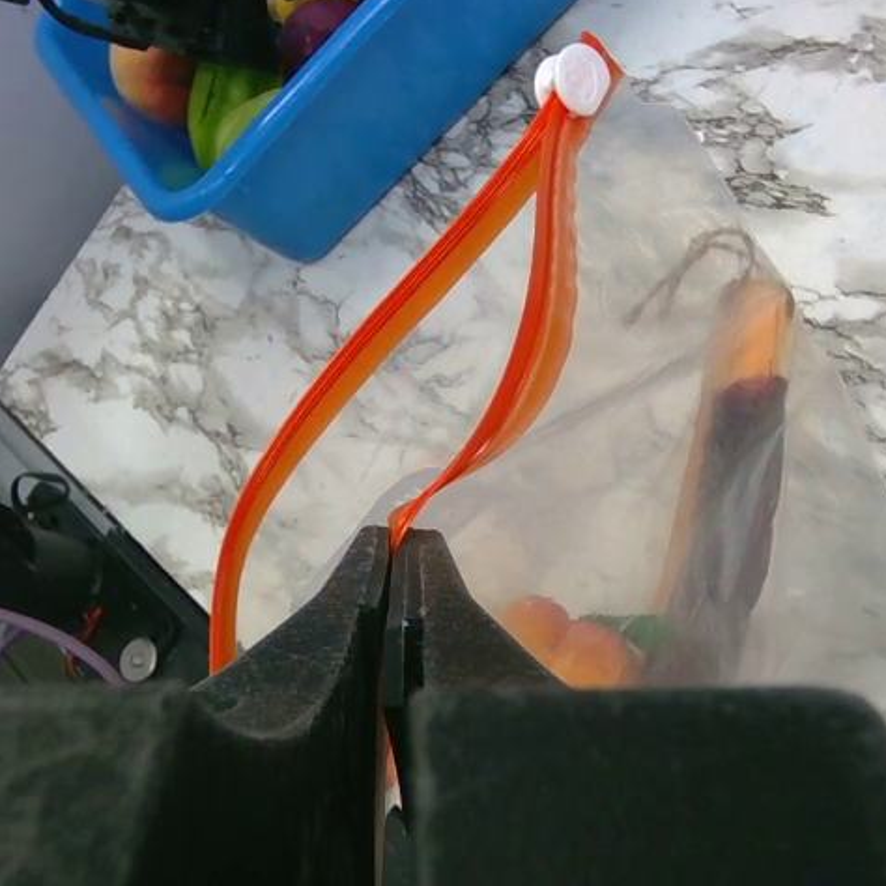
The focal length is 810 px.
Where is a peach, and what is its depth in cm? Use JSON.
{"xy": [154, 73], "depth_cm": 56.0}
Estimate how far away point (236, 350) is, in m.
0.58
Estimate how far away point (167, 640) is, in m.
0.51
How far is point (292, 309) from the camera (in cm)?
56.4
